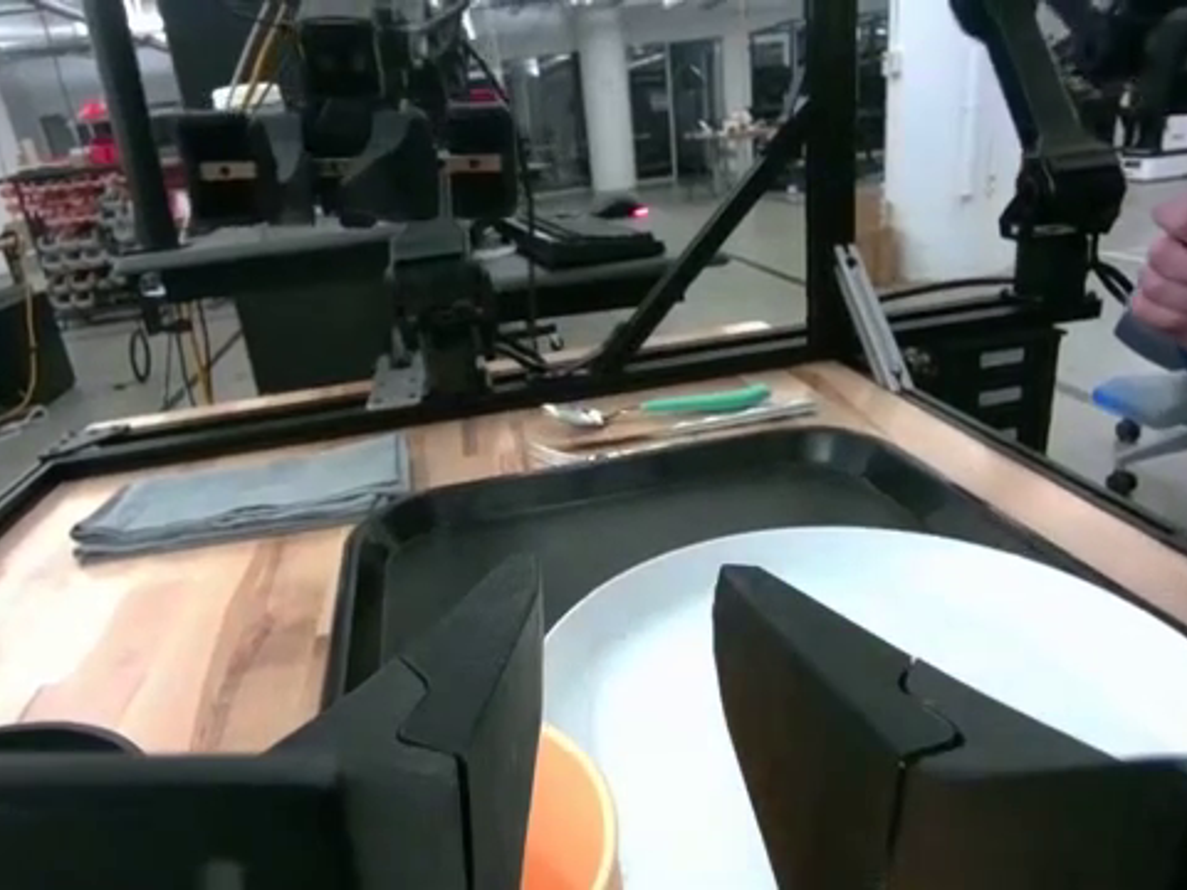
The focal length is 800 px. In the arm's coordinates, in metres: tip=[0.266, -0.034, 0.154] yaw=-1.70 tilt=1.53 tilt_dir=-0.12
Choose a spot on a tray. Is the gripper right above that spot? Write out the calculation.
Tray: pixel (594, 517)
Where the gripper would land: below the picture
Error right in the picture ≈ -0.008 m
Error up in the picture ≈ 0.386 m
Picture right, in the arm's axes = (cos(yaw), sin(yaw)) = (cos(-1.70), sin(-1.70)) = (-0.129, -0.992)
Picture up, in the arm's axes = (-sin(yaw), cos(yaw)) = (0.992, -0.129)
Move = error right × picture right + error up × picture up = -0.008 × (-0.129, -0.992) + 0.386 × (0.992, -0.129) = (0.384, -0.042) m
New position = tip + move = (0.266, -0.034) + (0.384, -0.042) = (0.650, -0.076) m
Length of the move = √(0.384² + (-0.042)²) = 0.386 m
Lined up (within 0.02 m)? 0.386 ≥ 0.02, so no
